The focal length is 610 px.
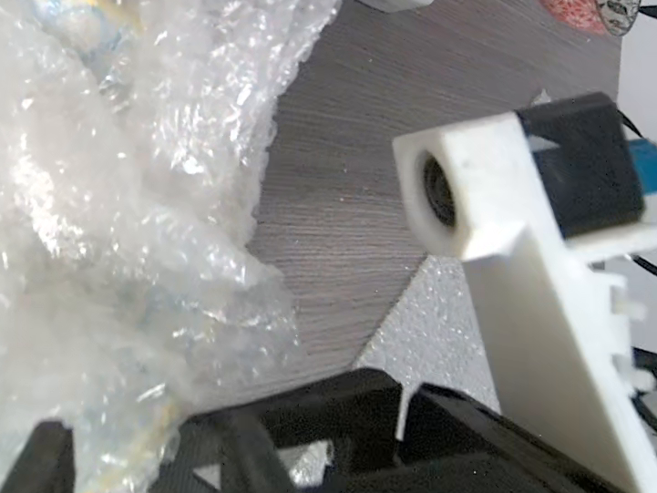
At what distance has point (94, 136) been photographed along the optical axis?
139 mm

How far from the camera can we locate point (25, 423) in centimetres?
12.6

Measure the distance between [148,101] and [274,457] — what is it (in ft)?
0.300

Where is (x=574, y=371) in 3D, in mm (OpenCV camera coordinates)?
(50, 24, 167)

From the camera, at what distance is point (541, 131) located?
0.159m

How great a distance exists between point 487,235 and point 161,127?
0.079 m

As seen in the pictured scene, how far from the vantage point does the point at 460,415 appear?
17.8cm

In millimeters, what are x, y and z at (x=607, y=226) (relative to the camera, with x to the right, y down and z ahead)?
(58, -6, 164)

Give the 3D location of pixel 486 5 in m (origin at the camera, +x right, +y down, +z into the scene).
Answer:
(0.103, -0.154, 0.447)

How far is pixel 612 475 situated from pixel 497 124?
74mm

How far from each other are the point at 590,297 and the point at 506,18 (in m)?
0.358

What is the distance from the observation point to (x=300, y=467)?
8.88 inches

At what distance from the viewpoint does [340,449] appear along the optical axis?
0.196 m

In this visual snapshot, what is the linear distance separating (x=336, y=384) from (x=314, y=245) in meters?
0.133

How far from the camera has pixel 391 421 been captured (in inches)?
7.83

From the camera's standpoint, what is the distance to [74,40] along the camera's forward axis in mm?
134

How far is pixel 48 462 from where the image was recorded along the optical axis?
82mm

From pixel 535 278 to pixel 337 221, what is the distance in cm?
17.6
